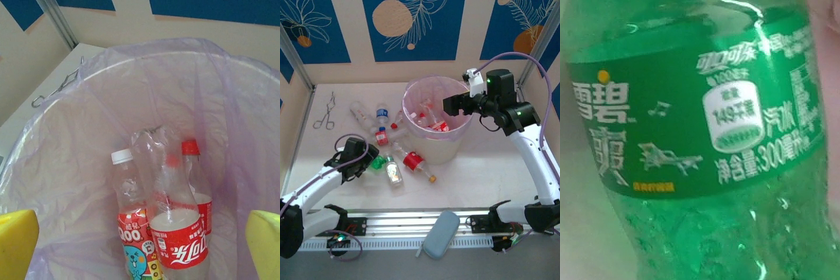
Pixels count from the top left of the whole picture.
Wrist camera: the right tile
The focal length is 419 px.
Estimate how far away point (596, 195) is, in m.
0.129
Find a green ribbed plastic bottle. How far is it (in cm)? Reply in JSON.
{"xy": [697, 142], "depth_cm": 8.4}
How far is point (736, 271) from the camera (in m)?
0.094
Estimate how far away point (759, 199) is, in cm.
8.9
